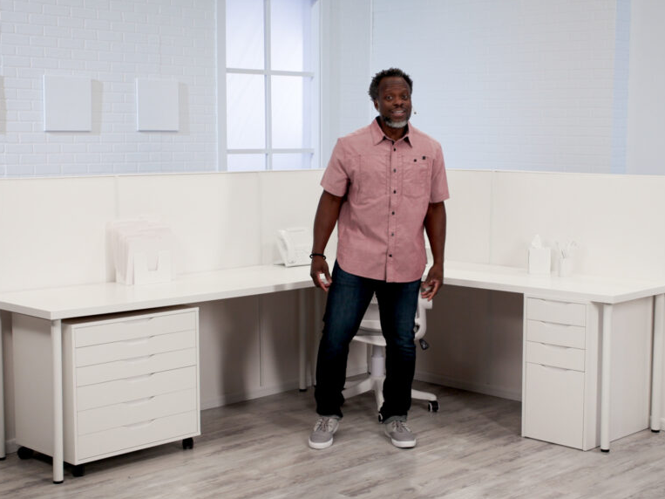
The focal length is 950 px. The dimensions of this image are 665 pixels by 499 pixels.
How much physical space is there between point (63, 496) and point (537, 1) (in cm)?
456

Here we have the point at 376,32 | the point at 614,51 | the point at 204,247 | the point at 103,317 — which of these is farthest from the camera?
the point at 376,32

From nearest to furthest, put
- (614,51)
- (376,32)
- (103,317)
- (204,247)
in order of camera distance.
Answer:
(103,317)
(204,247)
(614,51)
(376,32)

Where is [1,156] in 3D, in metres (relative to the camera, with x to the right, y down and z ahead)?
(-1.85, -0.52, 5.38)

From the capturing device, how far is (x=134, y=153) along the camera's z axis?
605cm

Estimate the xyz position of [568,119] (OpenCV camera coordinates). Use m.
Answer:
(1.53, -0.85, 6.16)

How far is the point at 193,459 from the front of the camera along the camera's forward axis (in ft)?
11.9

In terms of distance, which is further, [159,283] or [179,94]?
[179,94]

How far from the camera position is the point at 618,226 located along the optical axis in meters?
4.08

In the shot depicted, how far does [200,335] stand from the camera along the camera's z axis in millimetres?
4321

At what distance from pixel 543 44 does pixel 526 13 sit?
260mm

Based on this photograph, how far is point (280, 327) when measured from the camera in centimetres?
465

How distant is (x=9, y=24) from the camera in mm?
5387

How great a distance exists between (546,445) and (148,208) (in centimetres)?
191

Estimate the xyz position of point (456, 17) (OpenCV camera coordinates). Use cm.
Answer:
(89, -167, 682)

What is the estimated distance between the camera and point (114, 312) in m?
3.45

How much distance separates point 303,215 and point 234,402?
954 mm

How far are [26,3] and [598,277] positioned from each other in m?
3.54

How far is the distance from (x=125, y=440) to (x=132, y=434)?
0.11 feet

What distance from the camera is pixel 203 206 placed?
4254 millimetres

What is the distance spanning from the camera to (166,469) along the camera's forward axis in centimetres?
350

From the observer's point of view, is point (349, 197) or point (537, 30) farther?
point (537, 30)

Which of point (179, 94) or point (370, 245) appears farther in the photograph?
point (179, 94)
